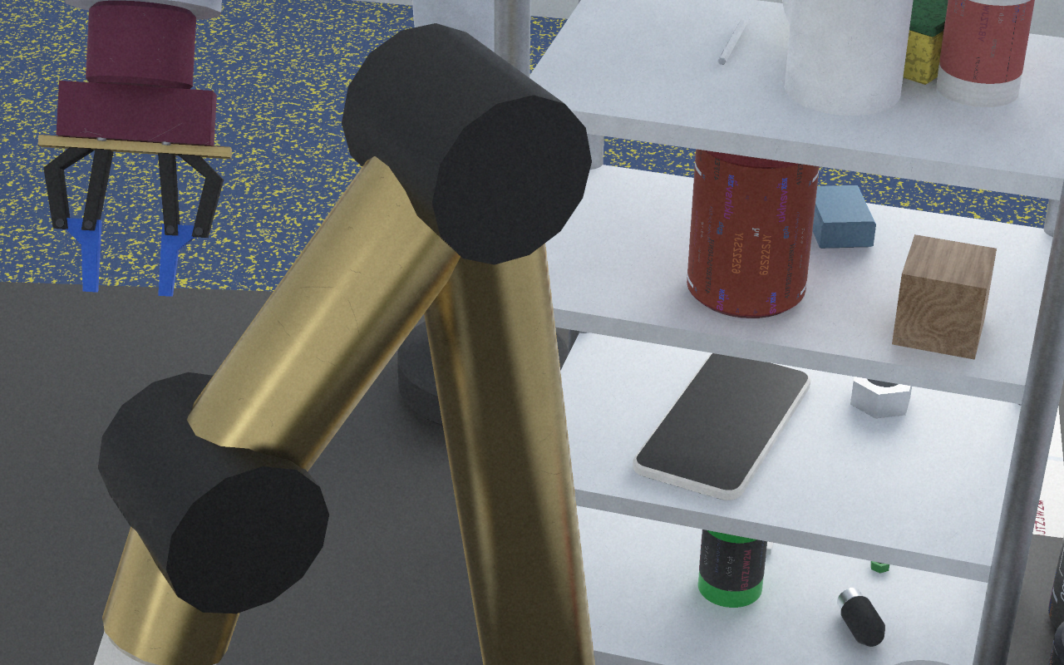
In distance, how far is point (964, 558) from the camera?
1172 mm

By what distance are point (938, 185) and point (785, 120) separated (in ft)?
8.933

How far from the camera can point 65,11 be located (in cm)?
437.1

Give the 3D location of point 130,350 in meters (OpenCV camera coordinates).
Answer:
(-0.346, 0.015, 1.625)

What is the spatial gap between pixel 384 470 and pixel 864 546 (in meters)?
0.444

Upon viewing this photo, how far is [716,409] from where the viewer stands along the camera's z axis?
4.229 feet

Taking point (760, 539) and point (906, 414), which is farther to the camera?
point (906, 414)

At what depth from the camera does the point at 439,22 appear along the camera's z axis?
134.6 cm

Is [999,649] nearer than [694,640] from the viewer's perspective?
Yes

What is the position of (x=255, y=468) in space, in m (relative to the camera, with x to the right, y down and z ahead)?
(-0.109, 0.054, 0.744)

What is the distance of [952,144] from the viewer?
105.2 centimetres

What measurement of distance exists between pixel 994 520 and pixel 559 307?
0.313 meters

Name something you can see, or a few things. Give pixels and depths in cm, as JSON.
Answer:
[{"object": "block", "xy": [842, 218], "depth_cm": 121.7}, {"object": "nut", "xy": [880, 397], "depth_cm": 128.7}]

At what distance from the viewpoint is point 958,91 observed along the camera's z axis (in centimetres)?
109.2

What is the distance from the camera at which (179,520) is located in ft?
2.418

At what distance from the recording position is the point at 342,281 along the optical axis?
0.739m
